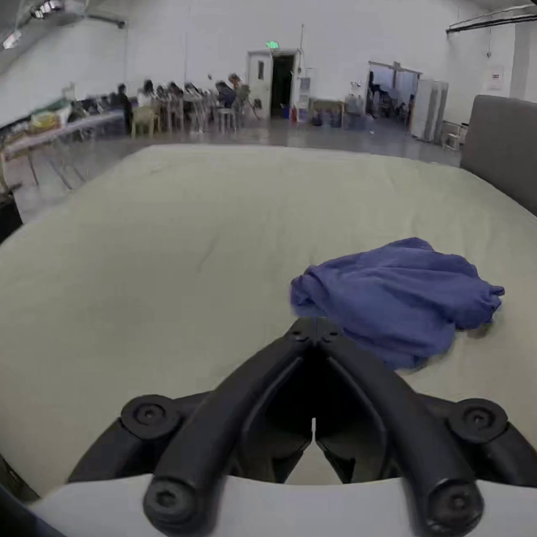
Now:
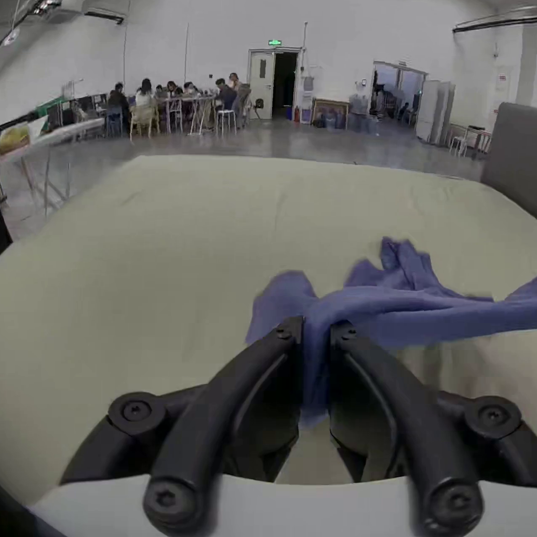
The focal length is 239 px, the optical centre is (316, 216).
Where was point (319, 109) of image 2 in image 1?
[315, 108]
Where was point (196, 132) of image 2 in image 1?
[197, 131]
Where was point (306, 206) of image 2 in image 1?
[299, 179]
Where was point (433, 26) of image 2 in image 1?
[426, 27]
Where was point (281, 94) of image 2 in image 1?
[279, 95]
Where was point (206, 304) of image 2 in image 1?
[221, 233]
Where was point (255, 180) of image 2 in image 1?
[257, 162]
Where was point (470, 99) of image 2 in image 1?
[463, 97]
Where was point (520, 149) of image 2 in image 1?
[494, 136]
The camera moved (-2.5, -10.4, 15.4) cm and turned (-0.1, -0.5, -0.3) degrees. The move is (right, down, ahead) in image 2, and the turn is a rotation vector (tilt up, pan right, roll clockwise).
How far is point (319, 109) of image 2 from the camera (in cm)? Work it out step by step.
Match in image 1: (315, 108)
Lens distortion: too large to triangulate
Depth ≈ 611.2 cm
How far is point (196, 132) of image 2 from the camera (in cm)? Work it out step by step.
Match in image 1: (197, 131)
Lens distortion: too large to triangulate
Depth ≈ 452.1 cm
